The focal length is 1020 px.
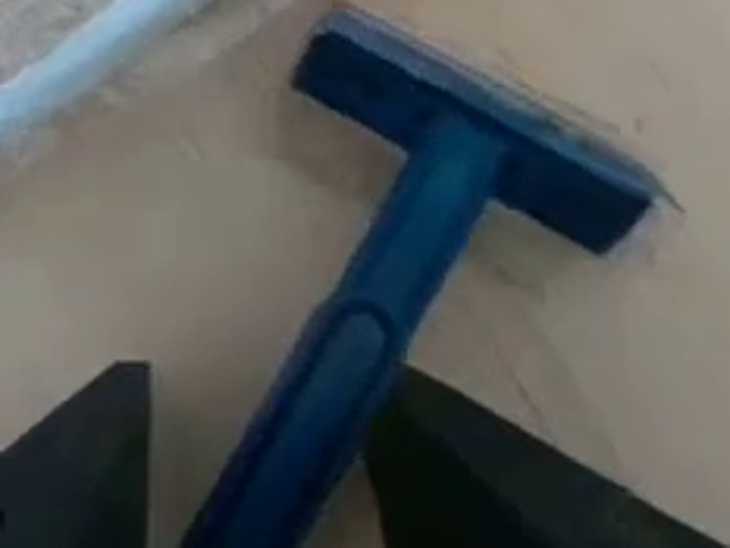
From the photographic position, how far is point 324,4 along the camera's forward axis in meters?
0.12

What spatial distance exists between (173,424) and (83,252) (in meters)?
0.02

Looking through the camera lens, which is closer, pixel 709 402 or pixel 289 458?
pixel 289 458

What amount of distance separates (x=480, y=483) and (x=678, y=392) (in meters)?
0.04

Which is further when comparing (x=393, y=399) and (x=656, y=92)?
(x=656, y=92)

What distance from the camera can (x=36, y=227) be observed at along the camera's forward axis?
0.360 feet

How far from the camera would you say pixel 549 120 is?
123mm

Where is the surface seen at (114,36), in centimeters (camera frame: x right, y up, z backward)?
(-2.8, 2.7, -11.1)

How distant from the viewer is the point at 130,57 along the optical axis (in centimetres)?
11.4

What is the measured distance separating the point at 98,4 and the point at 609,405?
0.238ft

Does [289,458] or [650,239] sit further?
[650,239]

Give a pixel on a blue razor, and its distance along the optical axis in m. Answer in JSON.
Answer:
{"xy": [358, 349], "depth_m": 0.101}

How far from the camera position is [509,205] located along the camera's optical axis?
11.5 centimetres

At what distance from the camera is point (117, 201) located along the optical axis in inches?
4.40

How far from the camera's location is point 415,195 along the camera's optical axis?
106 millimetres

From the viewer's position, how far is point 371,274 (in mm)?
103

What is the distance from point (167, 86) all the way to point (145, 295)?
0.03 m

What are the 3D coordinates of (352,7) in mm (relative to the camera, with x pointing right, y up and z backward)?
(-2, 31, -121)
